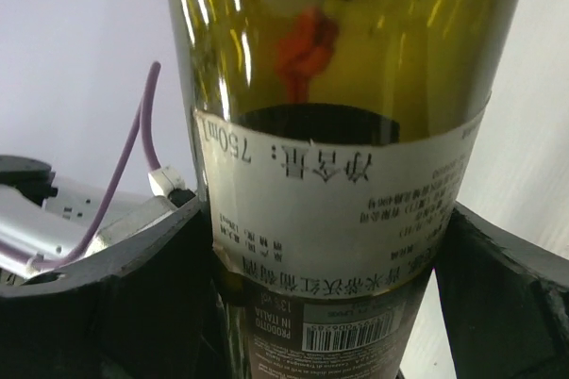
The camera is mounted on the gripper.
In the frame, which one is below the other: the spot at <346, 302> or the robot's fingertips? the spot at <346, 302>
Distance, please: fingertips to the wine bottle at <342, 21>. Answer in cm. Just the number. 9.3
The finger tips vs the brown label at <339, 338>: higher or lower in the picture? higher
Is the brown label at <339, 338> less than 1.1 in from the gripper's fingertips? no
